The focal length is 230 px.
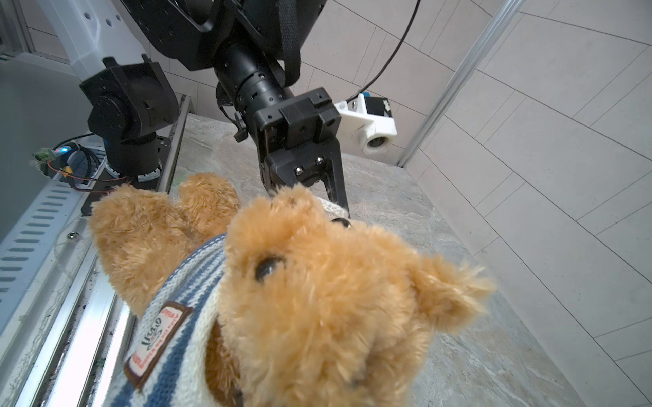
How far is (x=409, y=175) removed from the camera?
2.688ft

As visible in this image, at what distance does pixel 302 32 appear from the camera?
0.637ft

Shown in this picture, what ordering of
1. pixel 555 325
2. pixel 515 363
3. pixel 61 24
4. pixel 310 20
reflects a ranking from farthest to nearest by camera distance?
1. pixel 555 325
2. pixel 515 363
3. pixel 61 24
4. pixel 310 20

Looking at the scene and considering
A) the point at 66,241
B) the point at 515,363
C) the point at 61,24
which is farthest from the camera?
the point at 515,363

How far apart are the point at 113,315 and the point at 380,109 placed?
0.343 meters

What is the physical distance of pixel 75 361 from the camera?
8.23 inches

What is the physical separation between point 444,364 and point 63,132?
69.4 centimetres

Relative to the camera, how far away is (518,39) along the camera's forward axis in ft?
1.936

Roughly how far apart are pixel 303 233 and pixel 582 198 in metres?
0.676

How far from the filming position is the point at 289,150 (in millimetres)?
193

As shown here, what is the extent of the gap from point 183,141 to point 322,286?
1.683ft

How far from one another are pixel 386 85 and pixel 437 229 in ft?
1.394

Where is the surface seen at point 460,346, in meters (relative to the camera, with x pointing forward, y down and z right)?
(0.393, 0.204, 0.251)

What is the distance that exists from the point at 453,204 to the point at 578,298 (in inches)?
12.70

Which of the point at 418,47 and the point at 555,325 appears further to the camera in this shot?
the point at 418,47

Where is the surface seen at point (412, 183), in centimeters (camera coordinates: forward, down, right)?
(77.8, -11.2, 33.2)

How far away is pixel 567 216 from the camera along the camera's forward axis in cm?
48.3

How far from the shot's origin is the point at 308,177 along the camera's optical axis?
0.707 feet

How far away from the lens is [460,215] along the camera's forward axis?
67.6 centimetres

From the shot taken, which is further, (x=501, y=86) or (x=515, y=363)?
(x=501, y=86)

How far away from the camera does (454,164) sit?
709 mm

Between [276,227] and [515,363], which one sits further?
[515,363]

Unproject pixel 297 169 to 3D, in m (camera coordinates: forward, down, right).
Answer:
(0.193, -0.039, -0.014)
